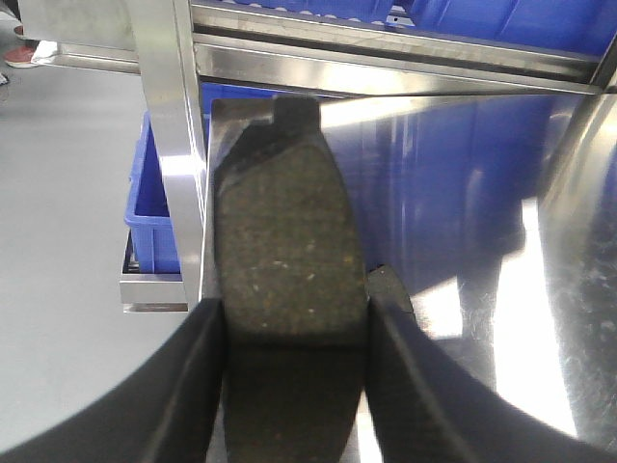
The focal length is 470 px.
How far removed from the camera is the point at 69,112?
6.409ft

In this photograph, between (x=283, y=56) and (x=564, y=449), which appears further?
(x=283, y=56)

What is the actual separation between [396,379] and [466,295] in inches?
13.32

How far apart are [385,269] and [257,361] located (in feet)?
1.037

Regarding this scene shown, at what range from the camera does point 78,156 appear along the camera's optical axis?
5.747ft

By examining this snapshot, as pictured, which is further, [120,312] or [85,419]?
[120,312]

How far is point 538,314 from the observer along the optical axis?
1.283 feet

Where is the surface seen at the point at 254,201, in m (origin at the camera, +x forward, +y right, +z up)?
(0.107, -0.010, 0.002)

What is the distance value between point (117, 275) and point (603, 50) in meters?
1.244

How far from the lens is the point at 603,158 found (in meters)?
0.557

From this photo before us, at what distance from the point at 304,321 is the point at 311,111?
50mm

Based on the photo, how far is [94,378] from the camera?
1.146 m

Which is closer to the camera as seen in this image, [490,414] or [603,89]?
[490,414]

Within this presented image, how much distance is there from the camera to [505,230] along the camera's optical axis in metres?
0.461

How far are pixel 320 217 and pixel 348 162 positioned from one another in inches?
16.79

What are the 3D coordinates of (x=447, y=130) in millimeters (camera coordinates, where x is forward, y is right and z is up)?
(582, 183, 98)

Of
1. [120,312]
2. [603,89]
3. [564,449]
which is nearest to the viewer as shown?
[564,449]

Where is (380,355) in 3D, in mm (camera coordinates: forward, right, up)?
(100, 17, -30)

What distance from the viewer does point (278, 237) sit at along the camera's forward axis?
10.5 centimetres

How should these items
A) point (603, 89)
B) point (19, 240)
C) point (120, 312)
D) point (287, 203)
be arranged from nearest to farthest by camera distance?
1. point (287, 203)
2. point (603, 89)
3. point (120, 312)
4. point (19, 240)

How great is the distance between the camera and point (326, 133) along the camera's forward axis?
56.3cm

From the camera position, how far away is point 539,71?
68.9 centimetres

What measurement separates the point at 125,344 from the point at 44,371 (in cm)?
18.8
